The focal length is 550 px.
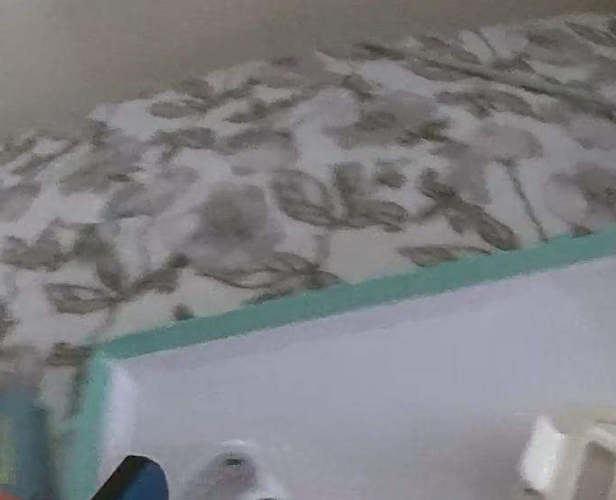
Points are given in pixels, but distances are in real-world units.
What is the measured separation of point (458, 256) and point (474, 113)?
0.124 meters

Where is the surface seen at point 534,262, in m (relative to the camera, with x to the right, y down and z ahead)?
(0.095, 0.005, 0.219)

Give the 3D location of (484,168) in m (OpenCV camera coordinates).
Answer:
(0.098, -0.047, 0.299)

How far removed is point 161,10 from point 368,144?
260mm

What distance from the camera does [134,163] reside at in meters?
0.389

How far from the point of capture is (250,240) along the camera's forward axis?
0.302m

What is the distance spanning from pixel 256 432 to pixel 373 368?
5.6 cm

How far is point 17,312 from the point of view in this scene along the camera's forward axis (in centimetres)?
31.3

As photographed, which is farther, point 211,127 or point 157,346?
point 211,127

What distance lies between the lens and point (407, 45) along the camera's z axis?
16.67 inches

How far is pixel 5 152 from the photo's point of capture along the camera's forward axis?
47.8 cm

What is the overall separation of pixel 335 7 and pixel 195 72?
14.2 cm

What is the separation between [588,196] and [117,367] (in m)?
0.254

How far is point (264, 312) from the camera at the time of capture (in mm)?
229

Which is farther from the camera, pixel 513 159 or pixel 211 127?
pixel 211 127

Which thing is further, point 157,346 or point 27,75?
point 27,75

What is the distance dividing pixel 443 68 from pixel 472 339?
239 mm

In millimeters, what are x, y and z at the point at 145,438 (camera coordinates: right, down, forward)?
(-74, 81, 229)

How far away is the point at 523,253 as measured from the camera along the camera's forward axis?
0.217 metres

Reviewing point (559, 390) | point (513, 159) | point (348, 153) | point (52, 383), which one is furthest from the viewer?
point (348, 153)

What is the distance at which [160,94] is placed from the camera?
45.8 centimetres

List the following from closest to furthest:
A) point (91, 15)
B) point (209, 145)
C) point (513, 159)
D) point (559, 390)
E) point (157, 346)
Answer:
point (559, 390)
point (157, 346)
point (513, 159)
point (209, 145)
point (91, 15)

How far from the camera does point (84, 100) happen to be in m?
0.507
